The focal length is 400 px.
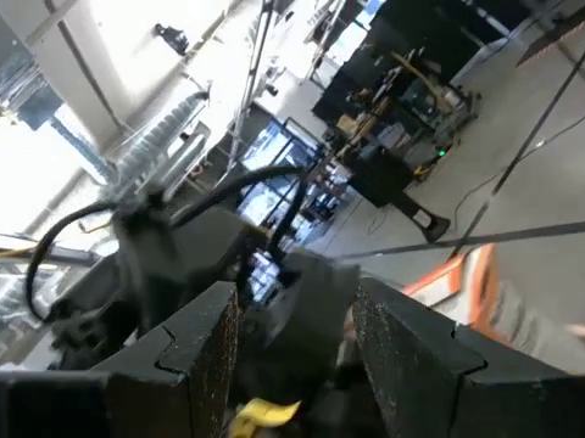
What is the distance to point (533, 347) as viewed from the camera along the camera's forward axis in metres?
0.217

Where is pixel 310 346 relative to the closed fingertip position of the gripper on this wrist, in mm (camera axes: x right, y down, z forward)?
(8, 54, 119)

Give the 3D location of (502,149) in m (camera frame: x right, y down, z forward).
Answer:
(1.678, -0.561, 3.276)

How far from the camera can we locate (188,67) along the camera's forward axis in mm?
4372

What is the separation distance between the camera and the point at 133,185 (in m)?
4.312

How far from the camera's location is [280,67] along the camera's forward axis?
5.021 metres

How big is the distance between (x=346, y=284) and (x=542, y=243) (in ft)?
7.522

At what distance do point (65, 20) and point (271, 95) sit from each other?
2740 millimetres

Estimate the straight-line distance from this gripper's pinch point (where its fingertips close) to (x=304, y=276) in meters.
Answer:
0.125

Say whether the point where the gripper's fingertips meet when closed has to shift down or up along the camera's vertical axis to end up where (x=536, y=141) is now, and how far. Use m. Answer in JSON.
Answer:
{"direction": "up", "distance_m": 0.568}

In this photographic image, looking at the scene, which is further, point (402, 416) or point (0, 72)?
point (0, 72)

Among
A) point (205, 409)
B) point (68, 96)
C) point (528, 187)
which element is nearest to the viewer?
point (205, 409)

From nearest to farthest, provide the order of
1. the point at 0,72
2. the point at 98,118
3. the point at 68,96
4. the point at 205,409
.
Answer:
the point at 205,409
the point at 0,72
the point at 68,96
the point at 98,118

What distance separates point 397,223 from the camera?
13.021 ft

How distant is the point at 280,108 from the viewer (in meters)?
5.076

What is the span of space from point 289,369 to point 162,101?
179.59 inches

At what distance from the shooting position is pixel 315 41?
4936 mm

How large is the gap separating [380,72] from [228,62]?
1.781 m

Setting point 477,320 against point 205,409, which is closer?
point 205,409

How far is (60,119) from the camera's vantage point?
297.3 cm

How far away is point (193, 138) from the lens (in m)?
4.857

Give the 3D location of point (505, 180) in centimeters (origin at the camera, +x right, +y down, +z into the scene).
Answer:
(150.5, -27.2, 290.6)

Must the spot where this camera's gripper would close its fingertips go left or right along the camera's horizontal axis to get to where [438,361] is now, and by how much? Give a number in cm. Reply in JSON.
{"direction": "right", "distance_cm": 2.3}

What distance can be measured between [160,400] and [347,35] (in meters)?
5.381

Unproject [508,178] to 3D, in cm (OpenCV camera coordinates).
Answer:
(152.0, -28.7, 288.5)

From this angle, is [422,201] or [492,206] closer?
[492,206]

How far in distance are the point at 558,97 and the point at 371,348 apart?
12.135 feet
